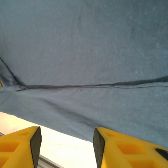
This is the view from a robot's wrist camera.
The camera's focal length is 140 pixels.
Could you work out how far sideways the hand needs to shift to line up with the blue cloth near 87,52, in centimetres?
right 3.2 centimetres
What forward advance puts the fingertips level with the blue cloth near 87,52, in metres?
0.147 metres
